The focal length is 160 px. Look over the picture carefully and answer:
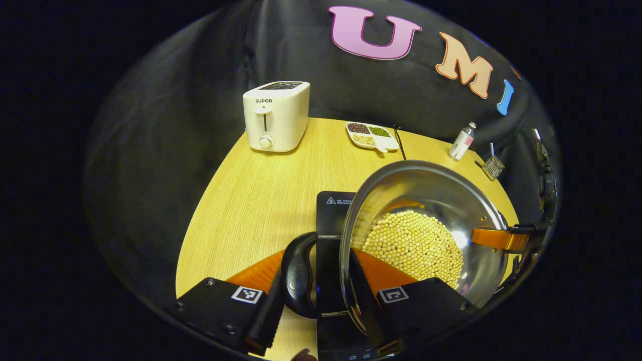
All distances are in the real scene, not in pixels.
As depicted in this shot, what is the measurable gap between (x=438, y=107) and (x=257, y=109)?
669mm

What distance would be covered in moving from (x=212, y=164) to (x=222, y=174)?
0.130m

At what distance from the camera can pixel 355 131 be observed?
0.460 metres

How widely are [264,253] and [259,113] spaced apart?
0.284 metres

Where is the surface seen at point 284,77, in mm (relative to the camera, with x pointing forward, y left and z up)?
(467, 136, 451)

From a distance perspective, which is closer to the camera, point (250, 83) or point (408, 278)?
point (408, 278)

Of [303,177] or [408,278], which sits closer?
[408,278]

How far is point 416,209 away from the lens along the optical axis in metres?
0.200

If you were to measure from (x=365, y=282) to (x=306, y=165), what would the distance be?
0.306 m

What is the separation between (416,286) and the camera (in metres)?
0.057

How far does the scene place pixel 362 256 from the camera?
115 mm

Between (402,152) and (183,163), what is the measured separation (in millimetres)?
607

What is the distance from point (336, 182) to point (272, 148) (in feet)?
0.567

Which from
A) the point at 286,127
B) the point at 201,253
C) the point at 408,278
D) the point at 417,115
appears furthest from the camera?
the point at 417,115

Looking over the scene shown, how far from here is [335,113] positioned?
0.590 m

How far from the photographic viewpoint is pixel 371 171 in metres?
0.360

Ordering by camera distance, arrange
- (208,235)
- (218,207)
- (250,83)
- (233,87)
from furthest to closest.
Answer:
(250,83) > (233,87) > (218,207) > (208,235)

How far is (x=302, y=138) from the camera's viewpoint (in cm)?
43.8

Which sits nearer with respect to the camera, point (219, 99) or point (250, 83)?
point (219, 99)

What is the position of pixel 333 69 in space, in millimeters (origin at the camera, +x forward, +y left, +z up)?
(435, -46, 466)

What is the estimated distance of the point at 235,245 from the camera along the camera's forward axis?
208mm

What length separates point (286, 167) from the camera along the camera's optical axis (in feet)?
1.133

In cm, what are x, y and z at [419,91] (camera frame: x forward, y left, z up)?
(42.9, -38.2, 40.4)
